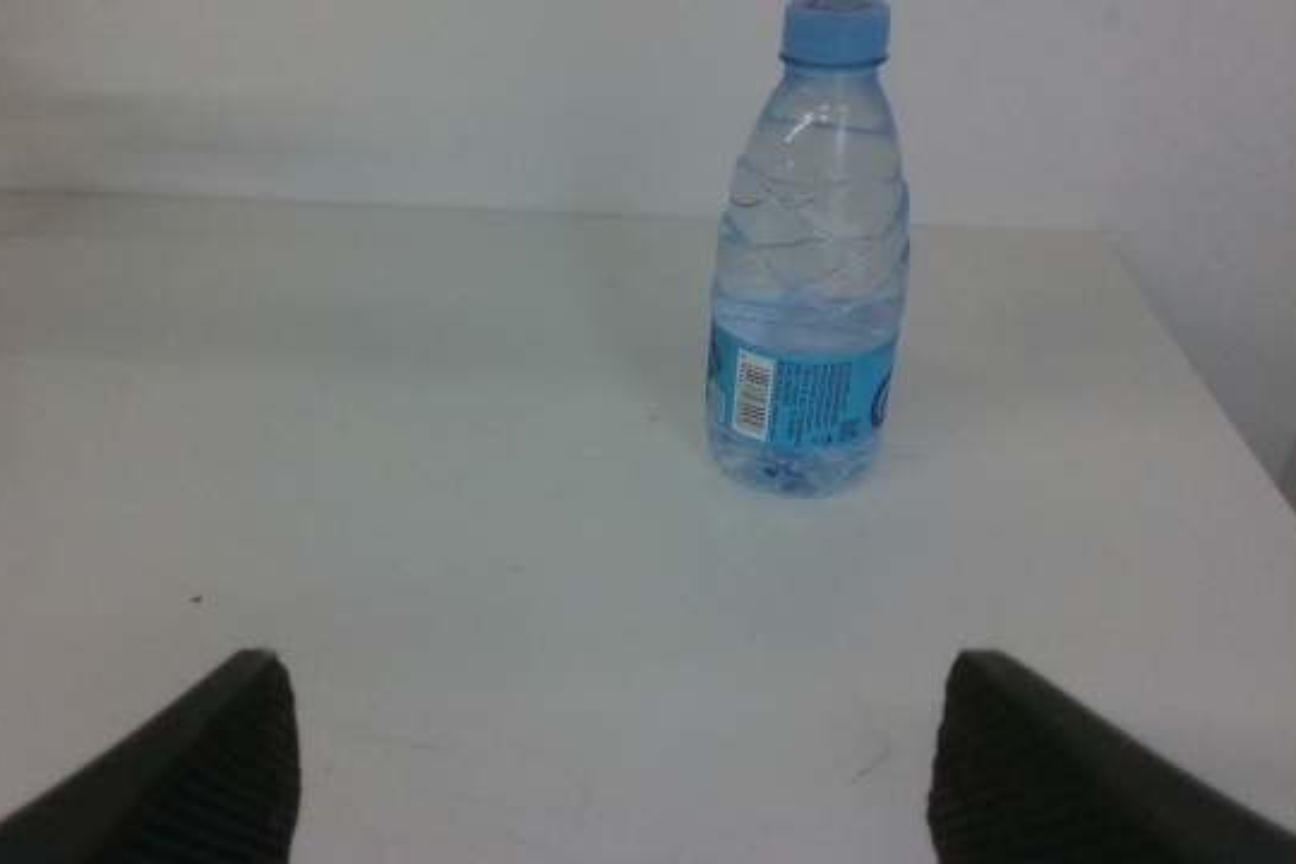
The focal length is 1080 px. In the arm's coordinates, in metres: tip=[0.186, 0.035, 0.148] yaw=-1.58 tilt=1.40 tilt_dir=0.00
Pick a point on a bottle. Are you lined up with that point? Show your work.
Bottle: pixel (812, 267)
Going straight down, the gripper lands: below the image
Gap right in the image ≈ 0.068 m
Gap up in the image ≈ 0.230 m
Image right, in the arm's axes = (cos(yaw), sin(yaw)) = (cos(-1.58), sin(-1.58)) = (-0.009, -1.000)
Image up, in the arm's axes = (-sin(yaw), cos(yaw)) = (1.000, -0.009)
Move = gap right × image right + gap up × image up = 0.068 × (-0.009, -1.000) + 0.230 × (1.000, -0.009) = (0.229, -0.070) m
New position = tip + move = (0.186, 0.035) + (0.229, -0.070) = (0.415, -0.035) m
Length of the move = √(0.229² + (-0.070)²) = 0.239 m
Lined up (within 0.02 m)? 0.239 ≥ 0.02, so no
